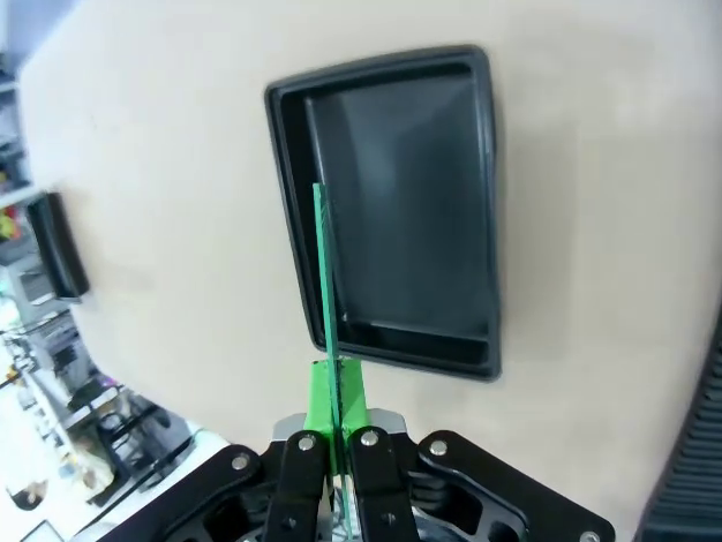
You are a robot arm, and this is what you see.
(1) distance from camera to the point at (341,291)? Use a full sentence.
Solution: The point at (341,291) sits 0.305 metres from the camera.
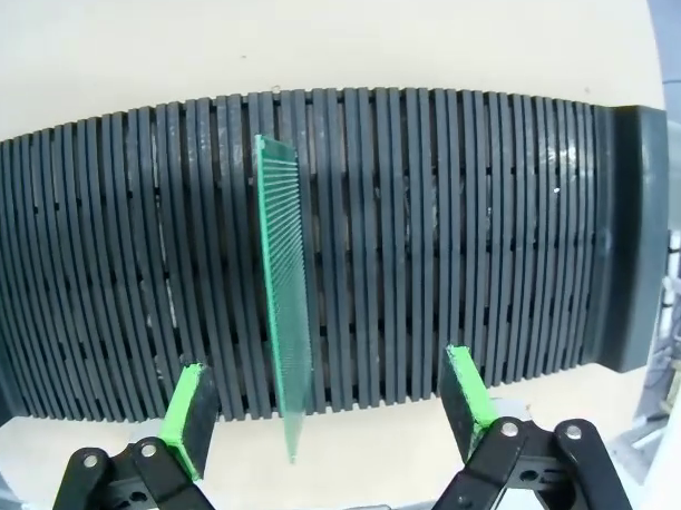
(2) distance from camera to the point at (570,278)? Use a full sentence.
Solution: The point at (570,278) sits 0.229 metres from the camera.
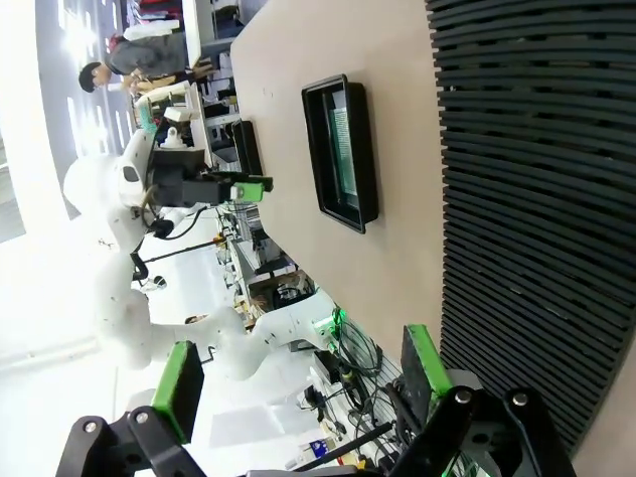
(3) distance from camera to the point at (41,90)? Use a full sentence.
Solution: The point at (41,90) sits 2.886 metres from the camera.
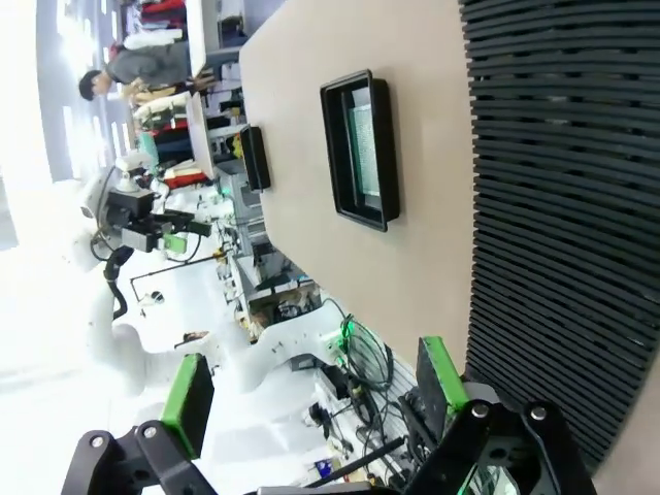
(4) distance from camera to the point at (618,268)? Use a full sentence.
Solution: The point at (618,268) sits 0.191 metres from the camera.
